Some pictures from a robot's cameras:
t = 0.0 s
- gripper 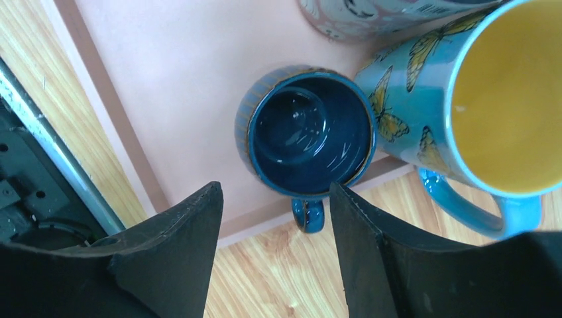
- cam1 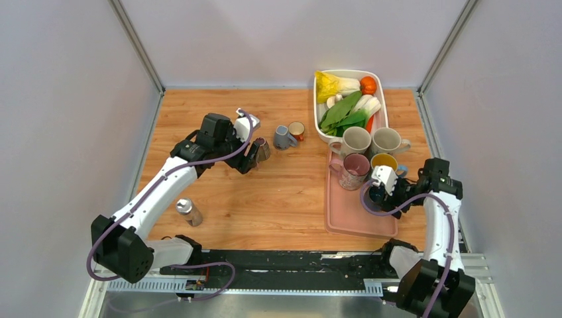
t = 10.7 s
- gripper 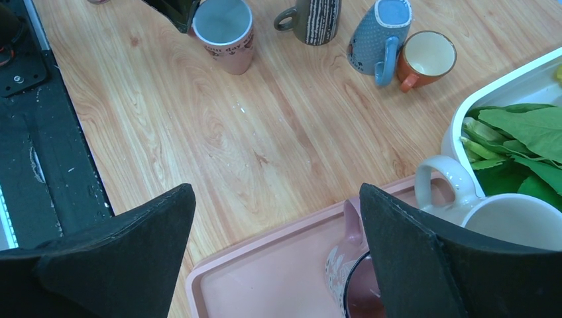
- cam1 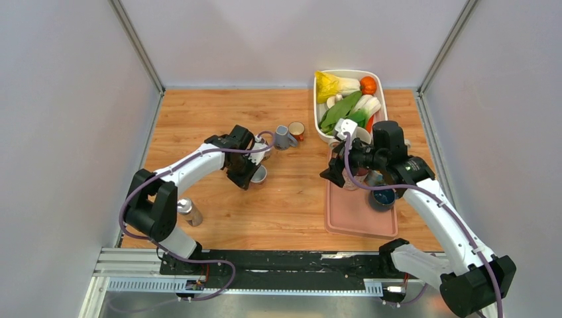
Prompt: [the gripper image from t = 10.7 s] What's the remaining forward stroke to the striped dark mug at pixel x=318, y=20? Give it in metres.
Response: 0.289

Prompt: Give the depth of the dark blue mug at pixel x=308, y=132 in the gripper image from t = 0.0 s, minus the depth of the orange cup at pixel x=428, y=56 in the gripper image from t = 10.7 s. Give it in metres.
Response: -0.143

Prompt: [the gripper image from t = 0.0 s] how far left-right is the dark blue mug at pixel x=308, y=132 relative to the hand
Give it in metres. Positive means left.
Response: -0.028

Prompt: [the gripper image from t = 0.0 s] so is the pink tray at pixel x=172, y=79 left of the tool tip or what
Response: yes

